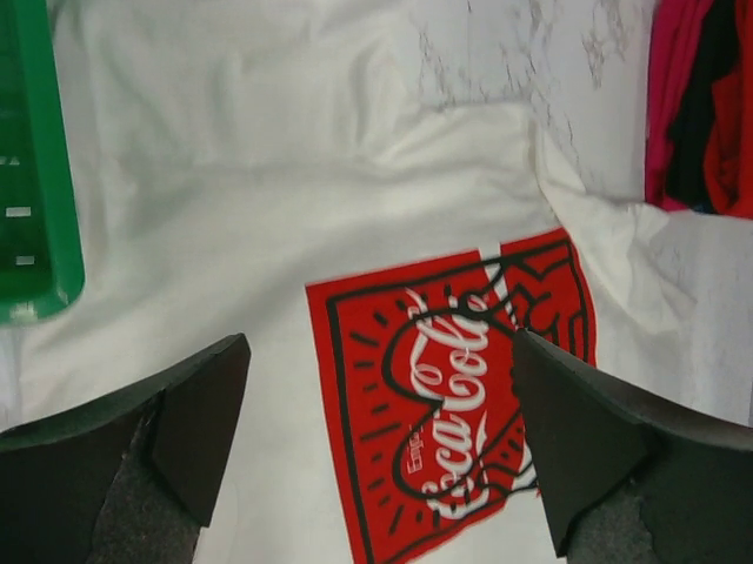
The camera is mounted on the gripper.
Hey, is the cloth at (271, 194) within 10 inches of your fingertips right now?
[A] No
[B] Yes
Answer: [B]
